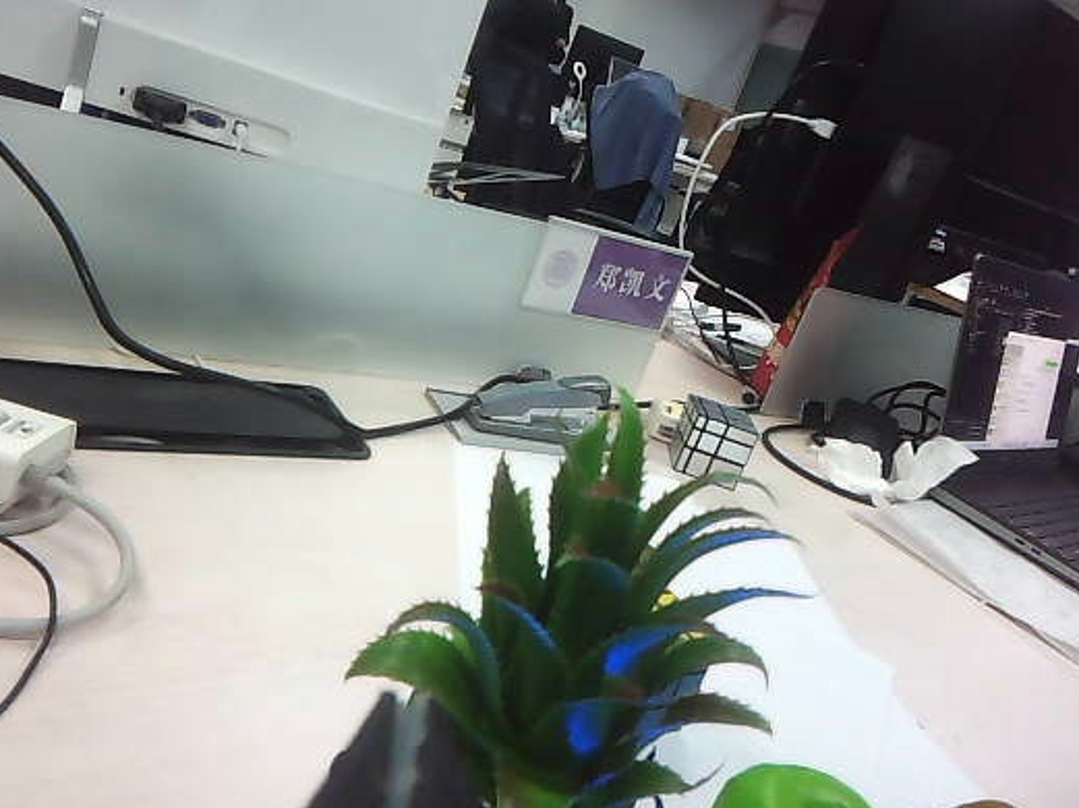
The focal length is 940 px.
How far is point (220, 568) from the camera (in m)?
0.493
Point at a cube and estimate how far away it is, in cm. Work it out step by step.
Position in the image: (715, 440)
Endpoints: (679, 430), (747, 453)
Size in the image = √((747 − 679)² + (453 − 430)²) = 72 px
True size ≈ 6.2 cm
Depth = focal length × true size ÷ size in the image = 940 × 6.2 ÷ 72 = 80.9 cm
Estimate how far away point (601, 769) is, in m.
0.211
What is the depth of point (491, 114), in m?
2.376
